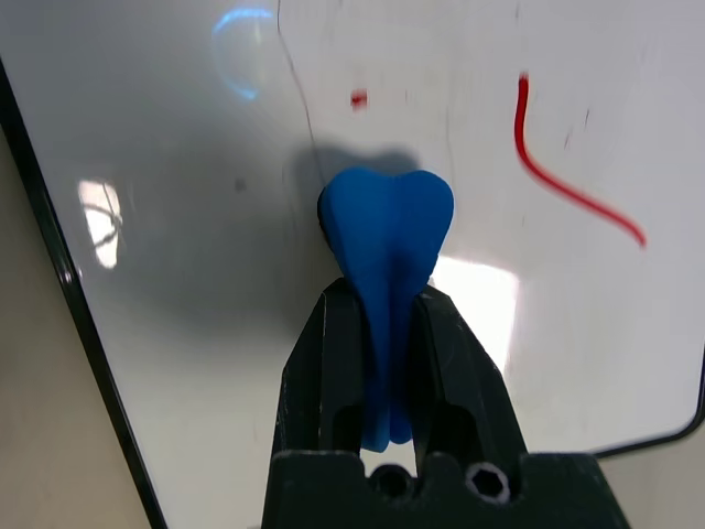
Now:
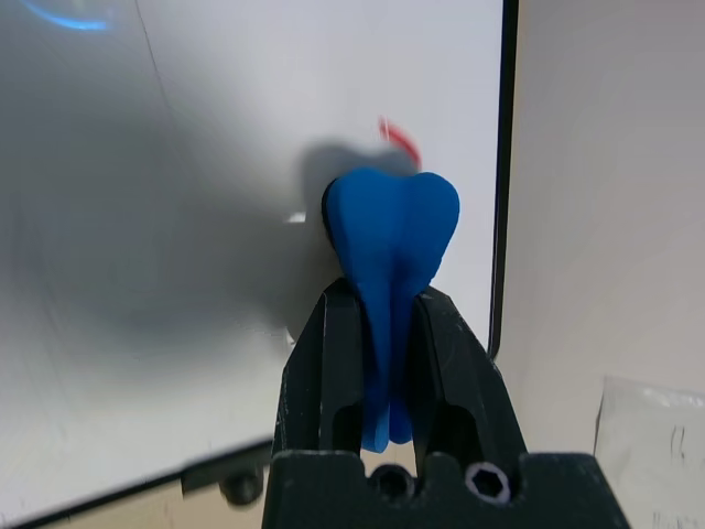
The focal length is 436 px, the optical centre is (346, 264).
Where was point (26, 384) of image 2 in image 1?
hidden
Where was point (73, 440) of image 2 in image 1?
hidden
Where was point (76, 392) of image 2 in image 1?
hidden
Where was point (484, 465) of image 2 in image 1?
on the gripper
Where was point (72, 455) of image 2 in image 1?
hidden
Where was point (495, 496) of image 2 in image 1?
on the gripper
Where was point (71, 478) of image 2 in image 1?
hidden
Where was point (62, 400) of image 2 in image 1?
hidden
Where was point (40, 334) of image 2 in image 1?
hidden
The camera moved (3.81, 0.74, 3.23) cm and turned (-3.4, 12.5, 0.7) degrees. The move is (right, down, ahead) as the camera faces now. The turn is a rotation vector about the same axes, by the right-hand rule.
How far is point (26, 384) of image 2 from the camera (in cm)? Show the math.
Same point in image 1: hidden, so can't triangulate
Estimated depth ≈ 10.3 cm
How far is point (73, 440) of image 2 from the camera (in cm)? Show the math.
Same point in image 1: hidden, so can't triangulate
Estimated depth ≈ 11.1 cm
